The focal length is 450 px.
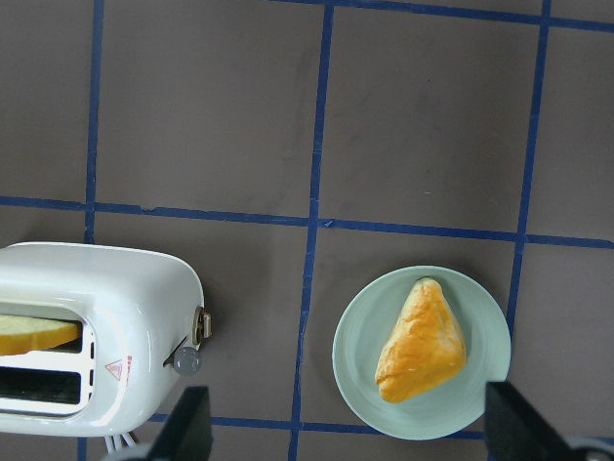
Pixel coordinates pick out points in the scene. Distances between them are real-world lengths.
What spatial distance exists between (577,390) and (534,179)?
25.9cm

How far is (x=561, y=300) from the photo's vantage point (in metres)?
0.521

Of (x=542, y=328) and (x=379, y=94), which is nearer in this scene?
(x=379, y=94)

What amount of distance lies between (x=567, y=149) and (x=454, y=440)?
0.364 meters

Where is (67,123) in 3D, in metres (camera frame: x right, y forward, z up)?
(-0.258, 0.490, 0.116)

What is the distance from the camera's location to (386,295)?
509mm

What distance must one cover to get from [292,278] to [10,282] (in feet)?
0.880

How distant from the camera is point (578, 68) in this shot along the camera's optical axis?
0.492m

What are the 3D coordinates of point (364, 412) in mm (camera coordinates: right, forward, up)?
(66, 514, -207)

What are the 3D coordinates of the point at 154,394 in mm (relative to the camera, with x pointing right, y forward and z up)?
(-123, 368, -132)

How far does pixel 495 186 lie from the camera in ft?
1.657

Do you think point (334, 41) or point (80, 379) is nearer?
point (80, 379)

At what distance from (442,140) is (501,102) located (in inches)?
3.02

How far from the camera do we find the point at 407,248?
512 millimetres

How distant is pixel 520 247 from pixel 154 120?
43.4 cm

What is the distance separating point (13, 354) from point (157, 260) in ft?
0.613

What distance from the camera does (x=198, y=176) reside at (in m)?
0.499

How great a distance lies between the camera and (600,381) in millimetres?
532

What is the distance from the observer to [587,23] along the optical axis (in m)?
0.486

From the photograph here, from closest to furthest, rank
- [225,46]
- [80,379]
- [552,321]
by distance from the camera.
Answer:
[80,379]
[225,46]
[552,321]

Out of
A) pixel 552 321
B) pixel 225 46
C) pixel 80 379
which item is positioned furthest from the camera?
pixel 552 321

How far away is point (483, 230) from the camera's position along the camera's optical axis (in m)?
0.510
